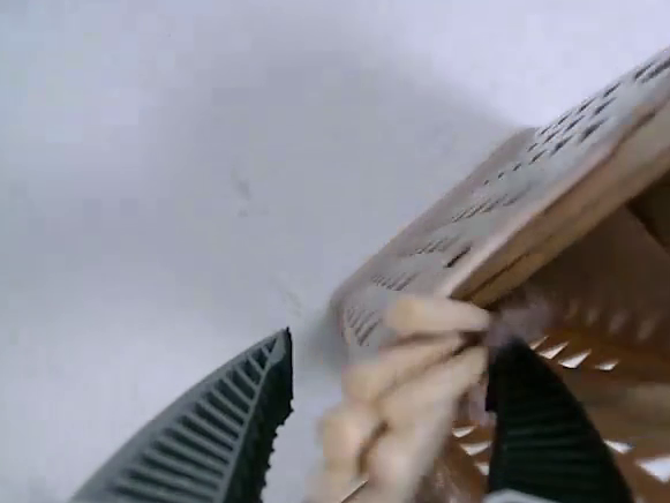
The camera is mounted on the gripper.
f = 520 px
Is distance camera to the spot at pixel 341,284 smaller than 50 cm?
yes
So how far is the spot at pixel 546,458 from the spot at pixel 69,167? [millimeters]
approximately 238 mm
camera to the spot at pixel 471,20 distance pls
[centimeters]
approximately 26.3 cm
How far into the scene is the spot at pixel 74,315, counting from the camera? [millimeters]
approximately 243 mm
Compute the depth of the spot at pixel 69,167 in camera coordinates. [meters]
approximately 0.246 m
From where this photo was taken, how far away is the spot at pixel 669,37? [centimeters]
approximately 26.6 cm
